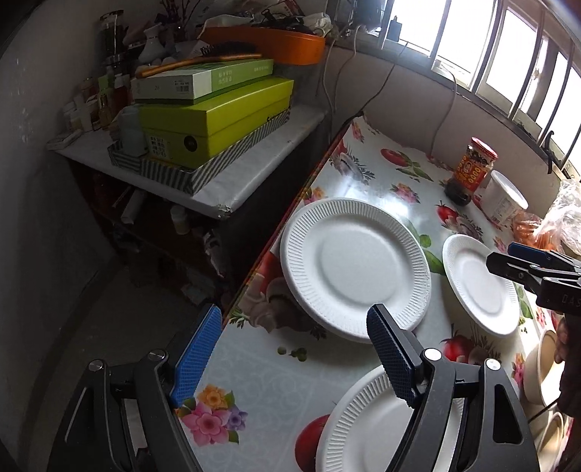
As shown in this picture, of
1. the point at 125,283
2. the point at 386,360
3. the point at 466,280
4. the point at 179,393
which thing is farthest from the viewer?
the point at 125,283

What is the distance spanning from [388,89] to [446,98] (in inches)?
6.38

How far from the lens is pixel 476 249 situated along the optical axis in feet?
0.935

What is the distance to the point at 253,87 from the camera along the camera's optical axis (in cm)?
32.8

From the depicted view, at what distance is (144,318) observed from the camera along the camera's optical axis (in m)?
0.749

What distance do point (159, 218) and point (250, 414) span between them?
606 mm

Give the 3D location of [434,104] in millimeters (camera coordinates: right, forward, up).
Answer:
(376, 450, 352)

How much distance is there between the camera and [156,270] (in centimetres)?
79.6

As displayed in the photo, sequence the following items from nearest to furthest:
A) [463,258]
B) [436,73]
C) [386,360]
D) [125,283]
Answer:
[386,360] → [463,258] → [436,73] → [125,283]

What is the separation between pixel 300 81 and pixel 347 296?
0.568 meters

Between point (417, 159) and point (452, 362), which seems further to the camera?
point (417, 159)

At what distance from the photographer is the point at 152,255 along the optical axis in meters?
0.749

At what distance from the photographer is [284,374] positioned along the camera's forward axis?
0.165 meters

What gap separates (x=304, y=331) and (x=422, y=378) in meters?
0.142

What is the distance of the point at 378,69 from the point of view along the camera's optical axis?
45.3 centimetres

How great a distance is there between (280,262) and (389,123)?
0.531m

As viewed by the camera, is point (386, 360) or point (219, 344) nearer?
point (386, 360)

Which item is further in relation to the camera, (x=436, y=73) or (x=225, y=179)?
(x=436, y=73)

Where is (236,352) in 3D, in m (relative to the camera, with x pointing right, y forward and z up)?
(-0.045, 0.169, -0.095)

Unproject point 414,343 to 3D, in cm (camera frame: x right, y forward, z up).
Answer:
(4.9, 7.5, -4.2)

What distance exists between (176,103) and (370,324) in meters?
0.337

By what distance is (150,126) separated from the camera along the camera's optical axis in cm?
27.9

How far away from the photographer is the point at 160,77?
229mm
